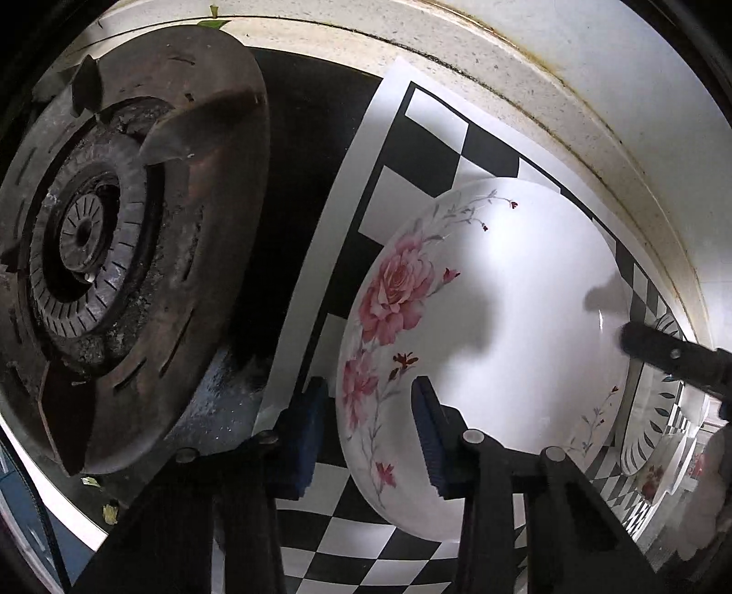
farther from camera: the surface at 415,171 or the surface at 145,300? Answer in a sentence.
Answer:
Seen from the camera, of the surface at 415,171 and the surface at 145,300 the further one is the surface at 415,171.
Which one is deeper in the image, the surface at 293,497 or the surface at 305,506? Answer in a sentence.
Answer:
Depth comparison of the surface at 305,506 and the surface at 293,497: the farther is the surface at 305,506.
depth from camera for the surface at 463,485
Answer in a sentence.
Answer:
The surface at 463,485 appears at a camera distance of 2.4 in.
depth of the surface at 464,383
Answer in a sentence.
Answer:
The camera's distance to the surface at 464,383 comes out to 5.4 in.
Judging from the image, how far is the surface at 572,419 from the surface at 415,171? Answer in a sentence.
Answer:
In the real scene, the surface at 572,419 and the surface at 415,171 are separated by 7.6 in, point to point.
Tell me how far into the scene the surface at 572,419 sits, measured from the camera. Answer in a sentence.
Answer:
In this image, the depth of the surface at 572,419 is roughly 5.9 in.
Between the surface at 463,485 and the surface at 305,506, what's the distance? Answer in a sentence.
Answer:
The distance from the surface at 463,485 to the surface at 305,506 is 3.8 in.
Measure the surface at 145,300 to the surface at 464,383, straight line. Answer in a sentence.
Answer:
The distance of the surface at 145,300 from the surface at 464,383 is about 6.0 in.
